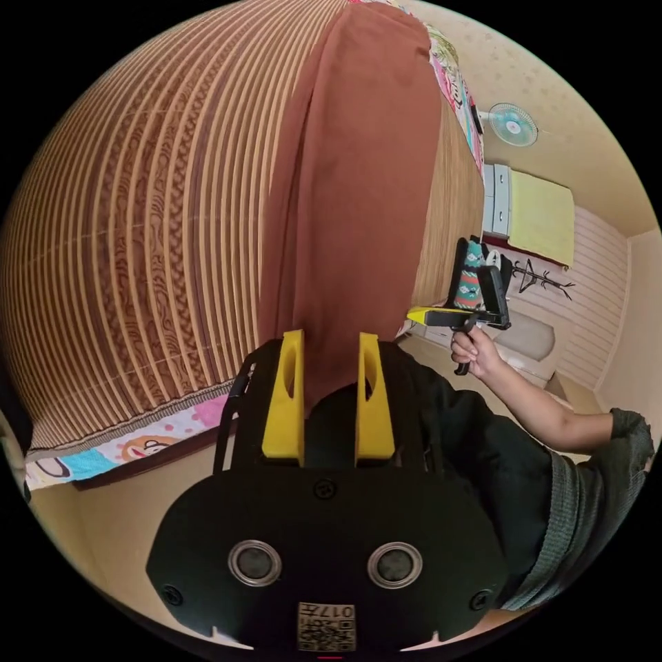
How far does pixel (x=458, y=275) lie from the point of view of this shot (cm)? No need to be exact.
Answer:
Its depth is about 93 cm.
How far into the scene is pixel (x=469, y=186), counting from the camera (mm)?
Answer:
About 794 mm.
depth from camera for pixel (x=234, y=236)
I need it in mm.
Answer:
195 mm.
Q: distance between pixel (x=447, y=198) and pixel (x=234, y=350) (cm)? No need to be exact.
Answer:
About 95 cm apart.
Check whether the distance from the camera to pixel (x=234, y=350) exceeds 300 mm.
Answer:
No
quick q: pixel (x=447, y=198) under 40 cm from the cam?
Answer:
No
